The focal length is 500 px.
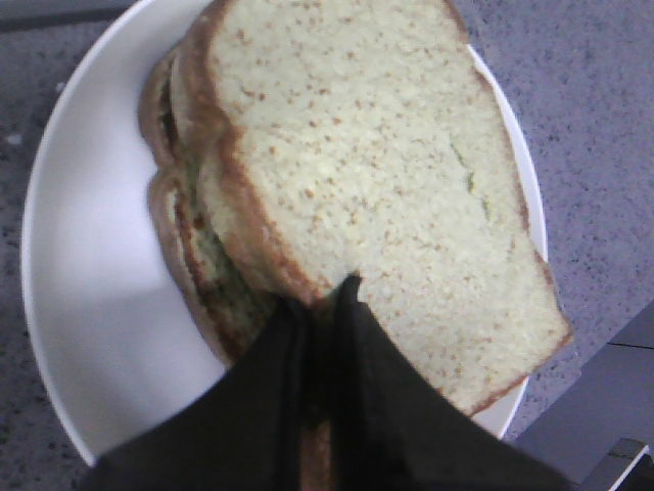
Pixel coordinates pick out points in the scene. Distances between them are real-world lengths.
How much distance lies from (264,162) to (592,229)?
0.683ft

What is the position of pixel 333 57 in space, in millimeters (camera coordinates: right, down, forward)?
(1, -43, 132)

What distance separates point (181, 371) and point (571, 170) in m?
0.212

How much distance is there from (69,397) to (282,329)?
2.05 inches

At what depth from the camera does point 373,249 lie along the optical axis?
0.134m

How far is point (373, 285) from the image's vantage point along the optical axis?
0.436ft

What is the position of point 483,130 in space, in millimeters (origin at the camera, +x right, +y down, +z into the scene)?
(50, -30, 162)

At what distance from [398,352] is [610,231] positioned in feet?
0.729

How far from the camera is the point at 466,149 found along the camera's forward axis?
15.7cm

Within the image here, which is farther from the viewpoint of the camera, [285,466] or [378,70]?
[378,70]

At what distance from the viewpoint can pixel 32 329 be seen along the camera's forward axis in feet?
0.357

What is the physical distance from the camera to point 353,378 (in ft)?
0.296

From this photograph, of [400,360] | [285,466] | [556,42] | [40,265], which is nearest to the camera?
[285,466]

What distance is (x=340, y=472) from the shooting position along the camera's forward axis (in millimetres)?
93

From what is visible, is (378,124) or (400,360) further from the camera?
(378,124)

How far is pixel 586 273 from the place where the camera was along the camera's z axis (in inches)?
10.01

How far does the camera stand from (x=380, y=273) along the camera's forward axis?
13.4 cm

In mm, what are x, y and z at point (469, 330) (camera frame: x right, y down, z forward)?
(43, 33, 152)

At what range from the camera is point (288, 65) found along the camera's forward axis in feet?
0.408

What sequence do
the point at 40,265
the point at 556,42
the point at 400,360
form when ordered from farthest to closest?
the point at 556,42
the point at 40,265
the point at 400,360

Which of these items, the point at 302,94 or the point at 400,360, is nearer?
the point at 400,360

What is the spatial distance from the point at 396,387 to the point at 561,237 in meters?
0.196
